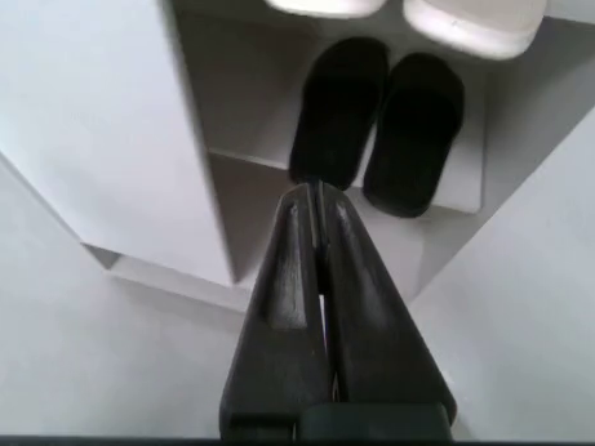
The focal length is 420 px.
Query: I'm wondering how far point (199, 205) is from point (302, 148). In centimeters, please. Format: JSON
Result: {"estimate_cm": 14.5}
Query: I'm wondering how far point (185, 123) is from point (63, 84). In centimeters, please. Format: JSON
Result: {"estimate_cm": 12.5}
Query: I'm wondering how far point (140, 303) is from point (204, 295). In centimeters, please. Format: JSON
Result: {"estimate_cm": 12.7}
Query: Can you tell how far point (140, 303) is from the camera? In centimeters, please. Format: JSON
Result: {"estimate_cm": 80.7}
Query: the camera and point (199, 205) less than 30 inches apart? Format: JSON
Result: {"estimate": true}
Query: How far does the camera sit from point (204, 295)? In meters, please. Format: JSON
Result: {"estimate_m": 0.808}
